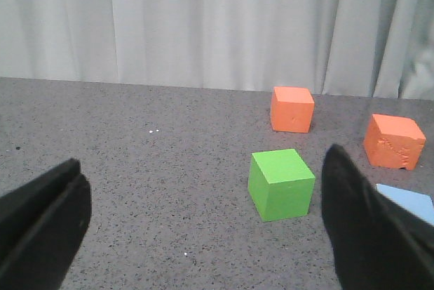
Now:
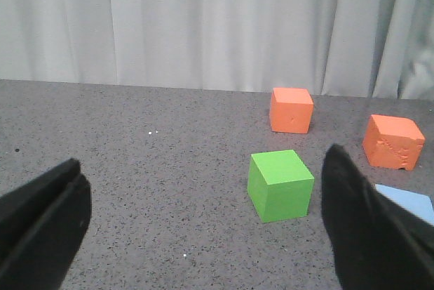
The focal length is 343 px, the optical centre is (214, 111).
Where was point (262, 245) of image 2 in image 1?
[263, 244]
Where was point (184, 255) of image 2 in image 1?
[185, 253]
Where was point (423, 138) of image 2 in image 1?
[424, 138]
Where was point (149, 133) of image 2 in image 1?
[150, 132]
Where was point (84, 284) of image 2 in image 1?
[85, 282]
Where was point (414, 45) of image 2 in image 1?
[415, 46]
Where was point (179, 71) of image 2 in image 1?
[179, 70]
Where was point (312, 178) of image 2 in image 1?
[313, 177]
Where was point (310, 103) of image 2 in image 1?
[311, 102]
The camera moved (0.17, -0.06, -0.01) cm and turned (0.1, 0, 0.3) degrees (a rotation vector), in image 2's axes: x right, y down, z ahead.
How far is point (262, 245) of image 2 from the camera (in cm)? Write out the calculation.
Same point in image 1: (263, 244)
Lens distortion: small
Without the rotation = (263, 244) rotated by (-0.1, 0, -0.3) degrees = (264, 244)
Parallax in x = 264 − 262 = 2 px, too small to triangulate
Depth ≈ 39.8 cm
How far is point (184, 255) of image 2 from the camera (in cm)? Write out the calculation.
Same point in image 1: (185, 253)
Lens distortion: small
Without the rotation = (185, 253) rotated by (-0.1, 0, -0.3) degrees = (186, 254)
Parallax in x = 186 − 184 = 2 px, too small to triangulate
Depth ≈ 38.3 cm
